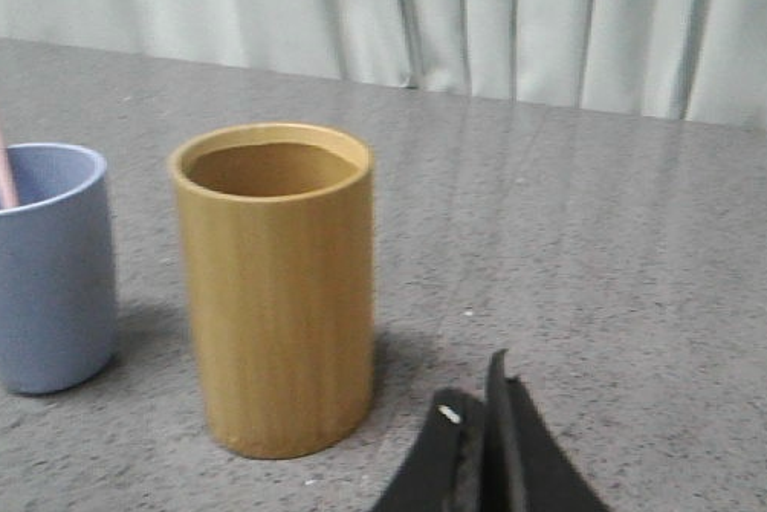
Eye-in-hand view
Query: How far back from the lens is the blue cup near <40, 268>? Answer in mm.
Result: Close to 333 mm.
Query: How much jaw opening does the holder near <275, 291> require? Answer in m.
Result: Probably around 0.077 m.
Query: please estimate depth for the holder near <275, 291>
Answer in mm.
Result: The holder near <275, 291> sits about 299 mm away.
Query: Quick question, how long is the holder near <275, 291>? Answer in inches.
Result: 6.0 in or so.
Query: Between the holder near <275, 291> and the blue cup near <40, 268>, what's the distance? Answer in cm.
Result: Estimated: 11.6 cm.
